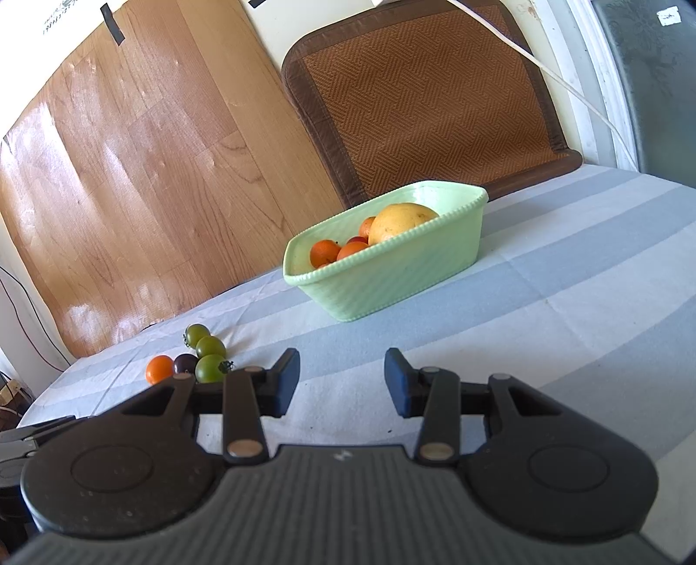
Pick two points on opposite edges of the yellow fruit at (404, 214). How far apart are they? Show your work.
True size ≈ 4.6 cm
Edges: (369, 230), (424, 206)
Size in pixels = sqrt((424 - 369)^2 + (230 - 206)^2) = 60 px
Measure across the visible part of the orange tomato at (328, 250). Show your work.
True size ≈ 3.3 cm
Edges: (310, 257), (340, 246)
Size in pixels = sqrt((340 - 310)^2 + (257 - 246)^2) = 32 px
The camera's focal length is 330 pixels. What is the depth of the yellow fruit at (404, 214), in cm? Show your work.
Depth = focal length * true size / size in pixels = 330 * 4.6 / 60 = 25.3 cm
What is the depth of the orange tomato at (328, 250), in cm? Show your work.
Depth = focal length * true size / size in pixels = 330 * 3.3 / 32 = 34.0 cm
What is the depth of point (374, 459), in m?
0.054
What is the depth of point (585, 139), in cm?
39.5
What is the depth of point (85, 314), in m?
0.561
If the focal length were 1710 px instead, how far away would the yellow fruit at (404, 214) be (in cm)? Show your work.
Depth = focal length * true size / size in pixels = 1710 * 4.6 / 60 = 131.1 cm
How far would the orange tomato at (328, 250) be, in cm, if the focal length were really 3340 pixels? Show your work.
Depth = focal length * true size / size in pixels = 3340 * 3.3 / 32 = 344.4 cm
